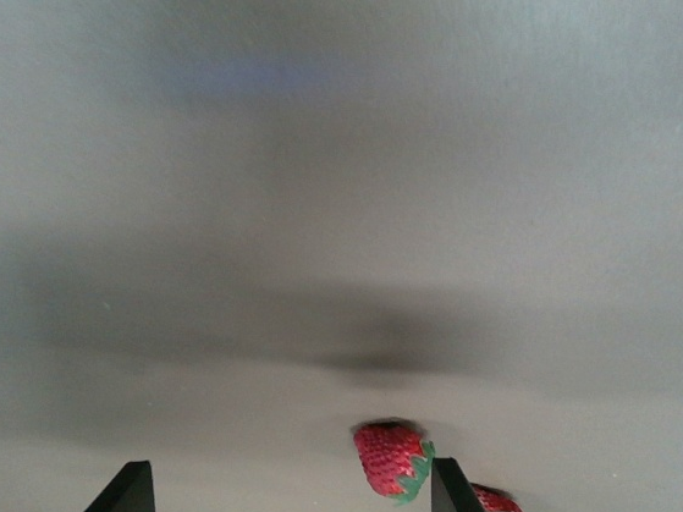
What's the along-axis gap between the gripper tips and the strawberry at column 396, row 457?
The strawberry at column 396, row 457 is 4.1 cm ahead.
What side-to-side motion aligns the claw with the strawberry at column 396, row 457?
4.3 cm right, more or less.
